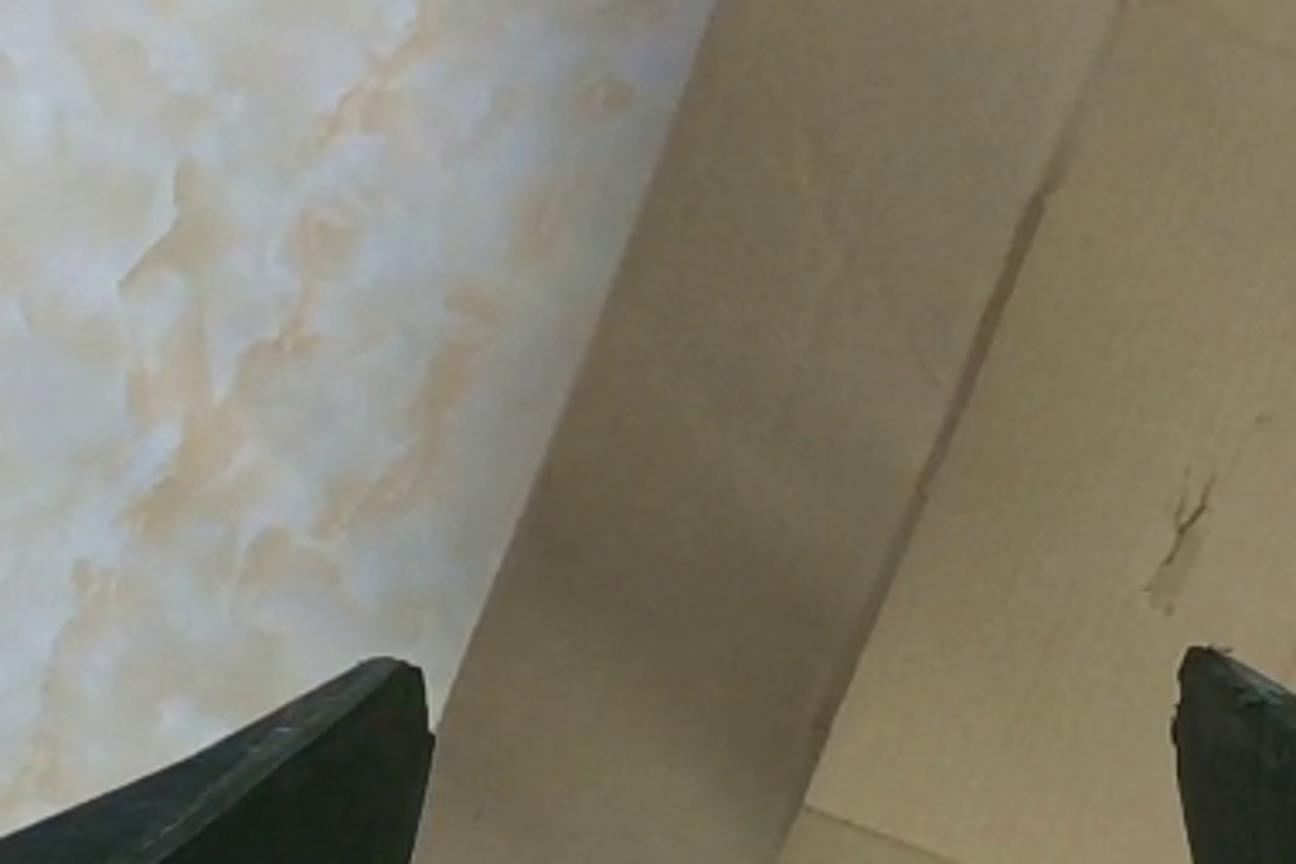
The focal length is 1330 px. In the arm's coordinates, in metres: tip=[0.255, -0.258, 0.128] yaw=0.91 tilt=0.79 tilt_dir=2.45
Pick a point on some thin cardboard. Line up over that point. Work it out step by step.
Thin cardboard: at (1103, 297)
Going straight down, the gripper lands at: (791, 653)
Offset right in the image ≈ 0.062 m
Offset up in the image ≈ 0.052 m
Image right, in the arm's axes = (cos(yaw), sin(yaw)) = (cos(0.91), sin(0.91)) = (0.614, 0.790)
Image up, in the arm's axes = (-sin(yaw), cos(yaw)) = (-0.790, 0.614)
Move = offset right × image right + offset up × image up = 0.062 × (0.614, 0.790) + 0.052 × (-0.790, 0.614) = (-0.003, 0.081) m
New position = tip + move = (0.255, -0.258) + (-0.003, 0.081) = (0.252, -0.177) m
Distance to move = √((-0.003)² + 0.081²) = 0.081 m
Lined up already (within 0.02 m)? 0.081 ≥ 0.02, so no
